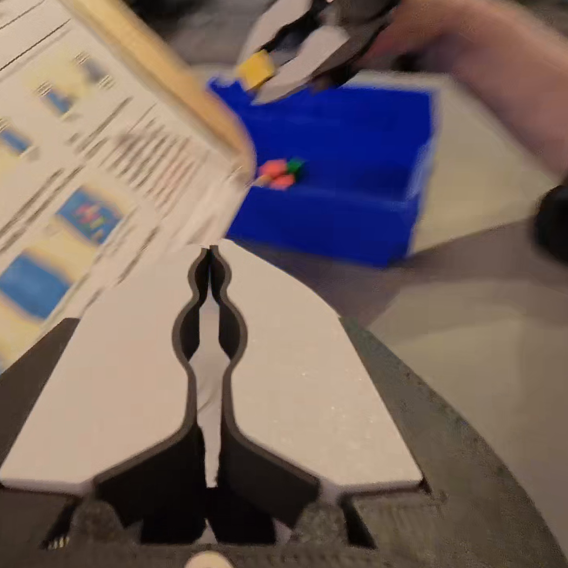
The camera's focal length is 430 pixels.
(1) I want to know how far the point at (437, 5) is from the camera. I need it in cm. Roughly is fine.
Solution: Approximately 40 cm
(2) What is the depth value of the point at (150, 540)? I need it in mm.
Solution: Approximately 313 mm
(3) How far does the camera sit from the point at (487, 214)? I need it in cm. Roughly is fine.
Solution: Approximately 55 cm
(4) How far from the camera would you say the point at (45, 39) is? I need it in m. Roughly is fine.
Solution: Approximately 0.26 m
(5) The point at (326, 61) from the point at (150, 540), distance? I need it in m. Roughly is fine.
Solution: Approximately 0.41 m
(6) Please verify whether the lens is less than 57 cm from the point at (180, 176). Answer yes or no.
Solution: Yes
